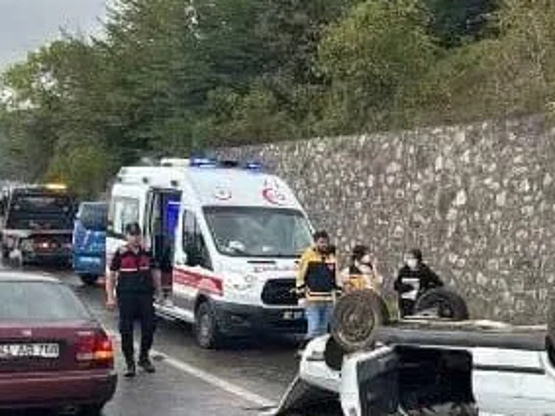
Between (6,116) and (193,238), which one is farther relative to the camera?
(6,116)

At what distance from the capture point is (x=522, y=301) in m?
16.6

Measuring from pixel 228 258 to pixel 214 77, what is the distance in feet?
55.4

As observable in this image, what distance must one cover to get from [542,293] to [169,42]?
19677 mm

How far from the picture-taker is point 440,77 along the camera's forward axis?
77.4 feet

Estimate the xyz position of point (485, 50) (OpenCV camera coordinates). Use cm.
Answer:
(443, -340, 2378)

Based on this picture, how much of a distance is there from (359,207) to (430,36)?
6816 millimetres

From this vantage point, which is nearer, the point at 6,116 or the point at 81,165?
the point at 81,165

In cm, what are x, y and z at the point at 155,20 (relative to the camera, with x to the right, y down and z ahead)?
(-371, -583, 3634)

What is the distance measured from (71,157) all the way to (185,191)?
27.0 meters

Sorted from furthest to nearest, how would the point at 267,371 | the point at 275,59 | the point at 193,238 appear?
the point at 275,59 > the point at 193,238 > the point at 267,371

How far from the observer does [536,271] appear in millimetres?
16338

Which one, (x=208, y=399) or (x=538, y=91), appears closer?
(x=208, y=399)

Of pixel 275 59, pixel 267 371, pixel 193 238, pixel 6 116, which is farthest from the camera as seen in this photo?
pixel 6 116

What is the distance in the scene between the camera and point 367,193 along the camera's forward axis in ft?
72.4

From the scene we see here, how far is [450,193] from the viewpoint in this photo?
1895 centimetres

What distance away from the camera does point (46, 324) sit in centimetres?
1015

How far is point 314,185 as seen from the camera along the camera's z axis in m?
24.7

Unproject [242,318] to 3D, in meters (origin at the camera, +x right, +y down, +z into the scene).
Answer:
(-0.46, 1.49, 15.23)

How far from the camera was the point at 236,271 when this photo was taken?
50.6ft

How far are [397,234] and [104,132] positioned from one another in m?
22.9

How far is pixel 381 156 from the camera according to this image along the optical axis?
21.5 metres

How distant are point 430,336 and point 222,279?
7.23 m
